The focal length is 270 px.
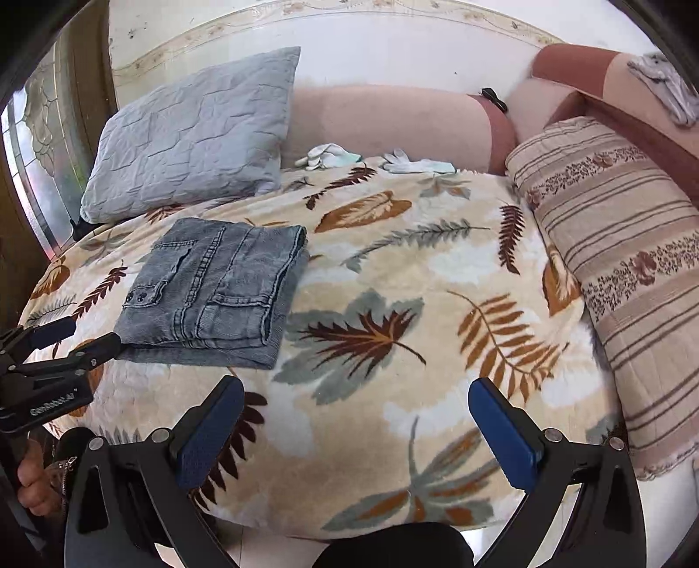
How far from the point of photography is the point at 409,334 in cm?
27.7

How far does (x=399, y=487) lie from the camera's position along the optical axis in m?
0.175

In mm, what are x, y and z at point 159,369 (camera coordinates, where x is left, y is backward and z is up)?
(223, -239, -80)

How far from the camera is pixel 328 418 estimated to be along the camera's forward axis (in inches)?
8.46

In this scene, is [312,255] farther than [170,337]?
Yes

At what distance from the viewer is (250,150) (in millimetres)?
436

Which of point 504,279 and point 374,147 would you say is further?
point 374,147

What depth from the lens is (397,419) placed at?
21.4cm

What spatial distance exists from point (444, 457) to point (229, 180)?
56.1 centimetres

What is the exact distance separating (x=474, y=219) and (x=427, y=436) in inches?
14.94

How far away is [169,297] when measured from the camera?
9.27 inches

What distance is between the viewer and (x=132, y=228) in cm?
44.1

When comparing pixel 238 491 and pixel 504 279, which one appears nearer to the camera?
pixel 238 491

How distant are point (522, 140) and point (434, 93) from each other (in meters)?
0.280

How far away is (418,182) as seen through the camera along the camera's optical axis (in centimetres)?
52.2

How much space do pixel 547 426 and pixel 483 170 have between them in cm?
65.3

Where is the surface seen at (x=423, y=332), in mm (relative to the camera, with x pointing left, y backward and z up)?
(-72, -279, -35)

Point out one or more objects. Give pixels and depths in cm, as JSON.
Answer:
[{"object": "grey pillow", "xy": [192, 136], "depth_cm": 41.0}, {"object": "folded grey pants", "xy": [219, 293], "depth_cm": 24.3}]
